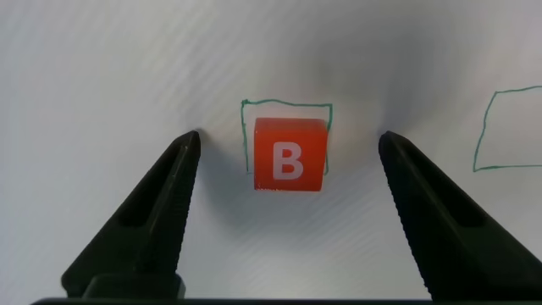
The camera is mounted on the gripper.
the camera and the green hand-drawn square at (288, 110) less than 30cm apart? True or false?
True

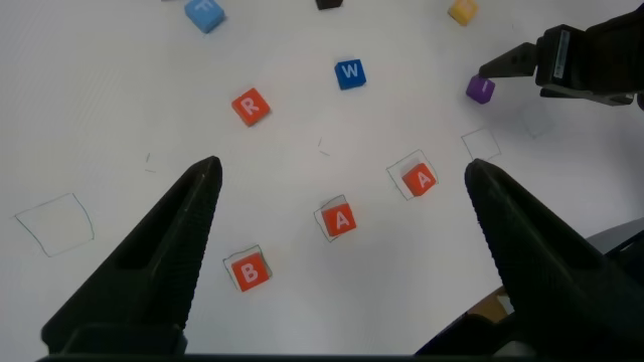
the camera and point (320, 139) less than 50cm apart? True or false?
True

